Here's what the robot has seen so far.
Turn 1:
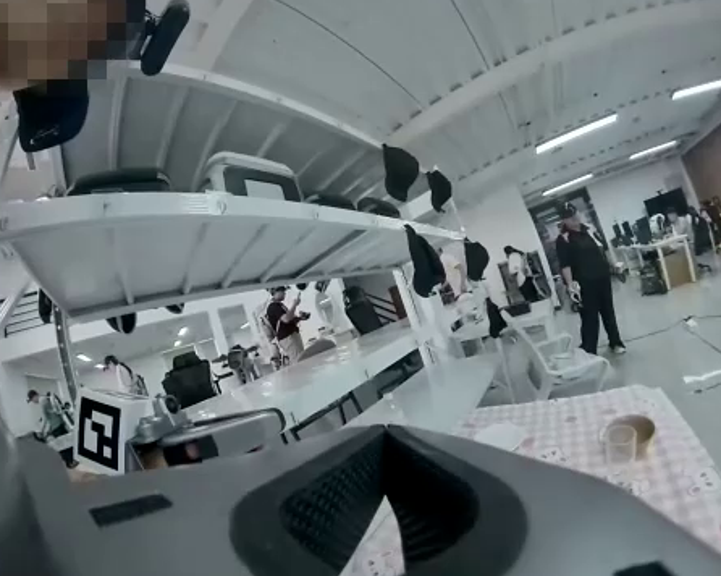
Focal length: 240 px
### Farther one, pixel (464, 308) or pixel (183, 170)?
pixel (464, 308)

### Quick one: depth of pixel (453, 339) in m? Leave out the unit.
1.870

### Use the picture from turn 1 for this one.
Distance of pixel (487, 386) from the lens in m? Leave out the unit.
1.061

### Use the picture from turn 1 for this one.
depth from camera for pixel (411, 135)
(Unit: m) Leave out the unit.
2.274

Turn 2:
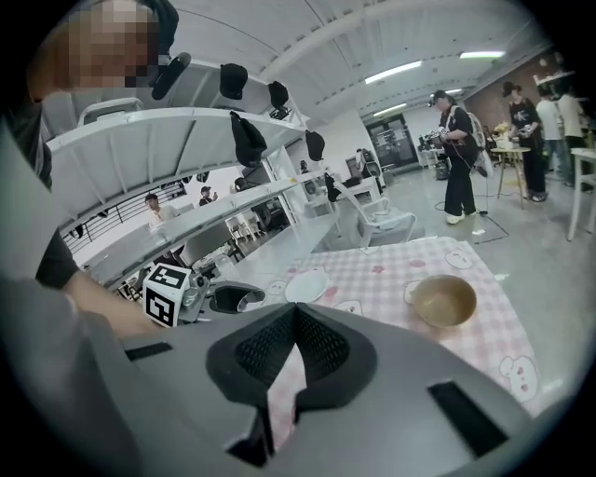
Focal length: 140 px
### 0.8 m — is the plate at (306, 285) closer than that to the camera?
Yes.

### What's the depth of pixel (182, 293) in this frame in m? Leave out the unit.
0.163

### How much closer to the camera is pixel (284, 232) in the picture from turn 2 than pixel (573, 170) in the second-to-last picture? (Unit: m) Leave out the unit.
2.215

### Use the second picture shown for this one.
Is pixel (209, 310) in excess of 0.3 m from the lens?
No.

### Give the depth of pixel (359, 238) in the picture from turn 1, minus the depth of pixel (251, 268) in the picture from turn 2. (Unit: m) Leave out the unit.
0.130

